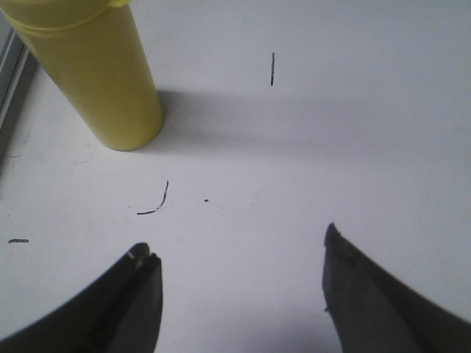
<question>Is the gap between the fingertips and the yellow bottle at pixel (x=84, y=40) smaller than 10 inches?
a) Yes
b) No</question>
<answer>a) Yes</answer>
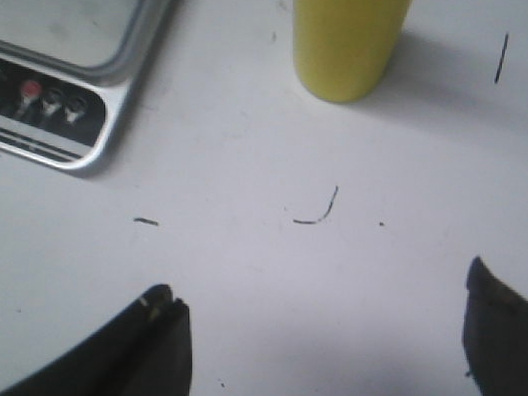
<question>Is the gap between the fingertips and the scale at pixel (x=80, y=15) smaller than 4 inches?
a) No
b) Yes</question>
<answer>a) No</answer>
